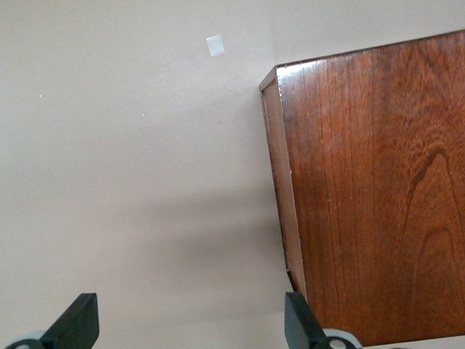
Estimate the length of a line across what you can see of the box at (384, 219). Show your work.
Physical span ≈ 33.8 cm
Edges: (364, 49), (399, 341)
Apparent span = √((399 - 364)² + (341 - 49)²) = 294 px
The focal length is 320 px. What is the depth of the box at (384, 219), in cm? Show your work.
Distance = focal length · physical span / apparent span = 320 · 33.8 / 294 = 36.8 cm
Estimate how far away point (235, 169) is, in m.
0.558
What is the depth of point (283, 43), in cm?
51.4
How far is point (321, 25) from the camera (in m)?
0.506
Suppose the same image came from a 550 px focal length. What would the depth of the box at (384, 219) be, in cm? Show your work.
Distance = focal length · physical span / apparent span = 550 · 33.8 / 294 = 63.2 cm
